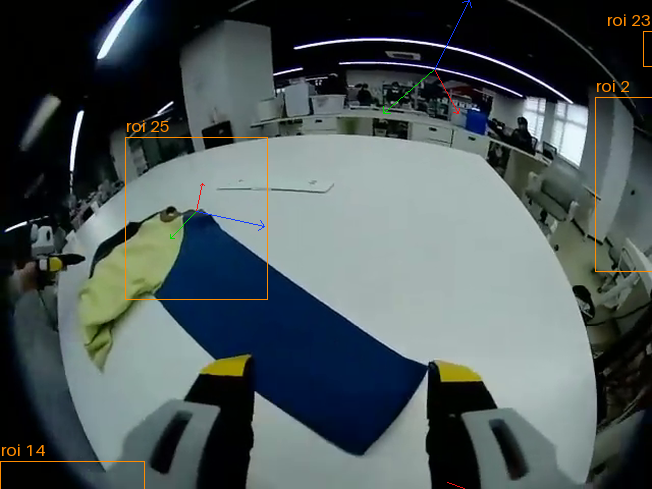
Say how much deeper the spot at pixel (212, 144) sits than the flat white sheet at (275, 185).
1.633 m
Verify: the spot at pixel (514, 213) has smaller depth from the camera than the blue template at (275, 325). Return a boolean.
false
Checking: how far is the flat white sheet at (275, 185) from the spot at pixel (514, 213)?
0.512 m
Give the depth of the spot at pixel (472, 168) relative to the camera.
0.519 m
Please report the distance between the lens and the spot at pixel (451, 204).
0.340 m
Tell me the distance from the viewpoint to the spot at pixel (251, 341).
0.170 m
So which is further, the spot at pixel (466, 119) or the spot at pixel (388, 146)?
the spot at pixel (466, 119)
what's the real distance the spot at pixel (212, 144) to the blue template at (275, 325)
2.829 m
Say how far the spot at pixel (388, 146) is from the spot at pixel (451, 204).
0.438 m
